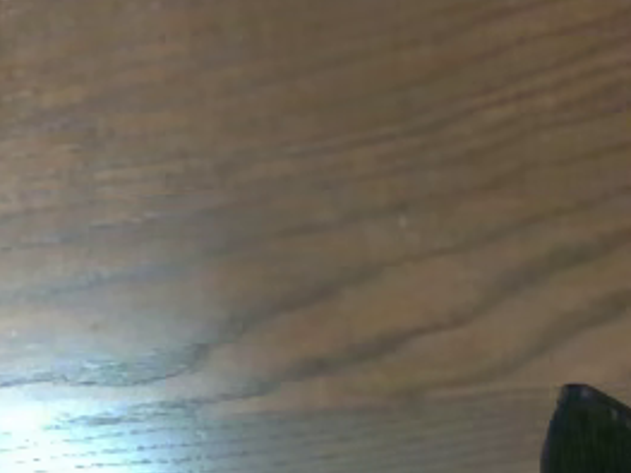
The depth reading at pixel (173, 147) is 25.7 centimetres.
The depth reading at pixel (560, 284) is 27.8 centimetres.
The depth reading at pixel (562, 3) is 26.3 centimetres.
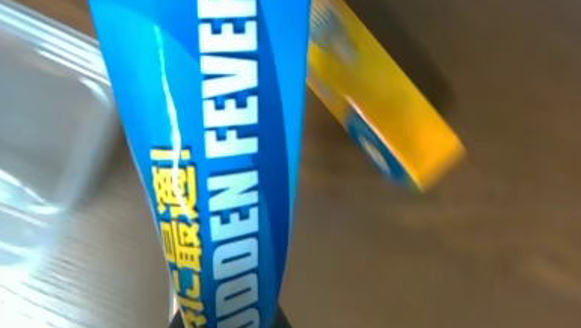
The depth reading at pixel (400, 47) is 38.1 centimetres.
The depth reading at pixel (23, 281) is 32.9 centimetres.
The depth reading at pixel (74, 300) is 33.7 centimetres.
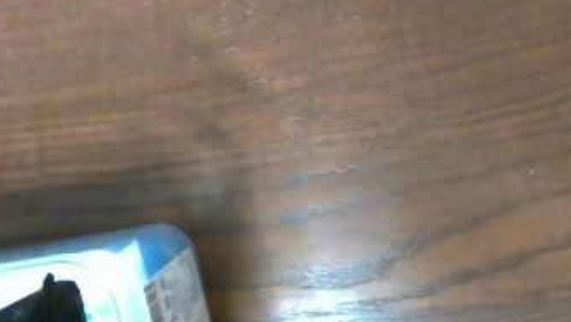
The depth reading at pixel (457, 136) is 25.1 centimetres.
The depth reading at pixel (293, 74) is 26.4 centimetres.
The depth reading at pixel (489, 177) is 25.0 centimetres.
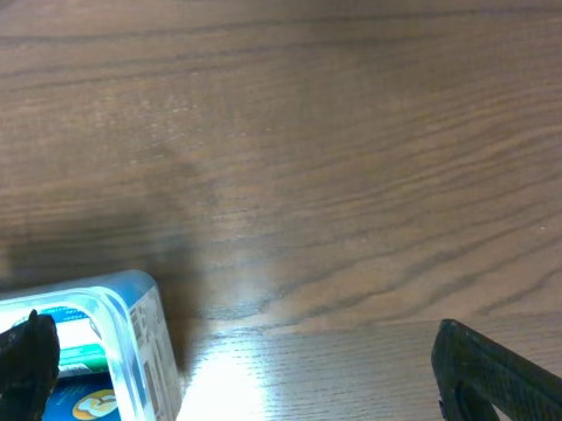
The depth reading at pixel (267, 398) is 27.1 centimetres.
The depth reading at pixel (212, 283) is 26.6 centimetres.
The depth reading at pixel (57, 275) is 26.5 centimetres.
